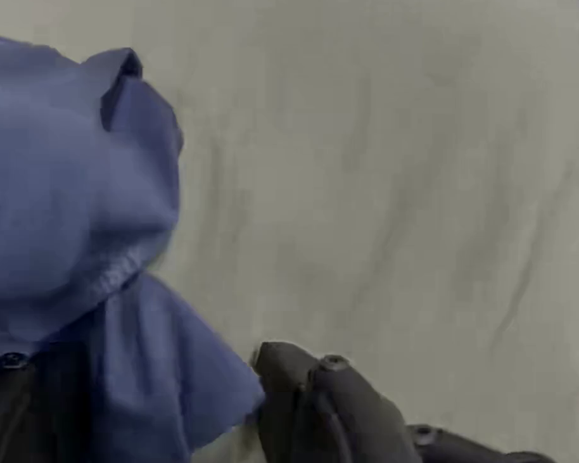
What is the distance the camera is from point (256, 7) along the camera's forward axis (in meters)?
0.17

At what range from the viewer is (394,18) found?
7.56 inches

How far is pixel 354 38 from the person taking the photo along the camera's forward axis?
6.99 inches

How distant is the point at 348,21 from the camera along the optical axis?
182mm

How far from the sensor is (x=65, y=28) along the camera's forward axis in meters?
0.15
